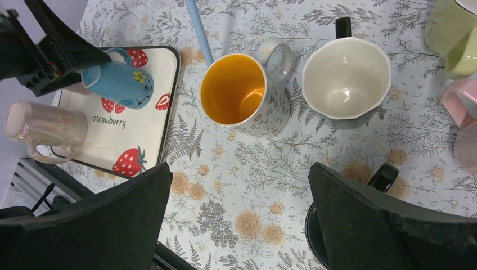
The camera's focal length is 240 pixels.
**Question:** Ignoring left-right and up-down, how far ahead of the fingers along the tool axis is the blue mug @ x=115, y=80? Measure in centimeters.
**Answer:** 26.3 cm

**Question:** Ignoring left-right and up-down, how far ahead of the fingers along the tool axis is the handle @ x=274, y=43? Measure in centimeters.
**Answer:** 18.1 cm

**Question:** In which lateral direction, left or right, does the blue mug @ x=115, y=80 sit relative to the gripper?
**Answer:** left

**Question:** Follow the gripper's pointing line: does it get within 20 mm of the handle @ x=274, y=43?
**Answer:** no

